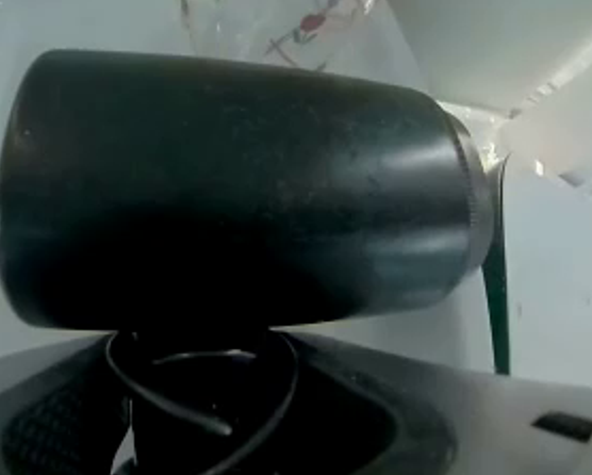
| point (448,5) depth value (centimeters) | 47.4 |
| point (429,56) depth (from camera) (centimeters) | 60.2 |
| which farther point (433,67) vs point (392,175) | point (433,67) |
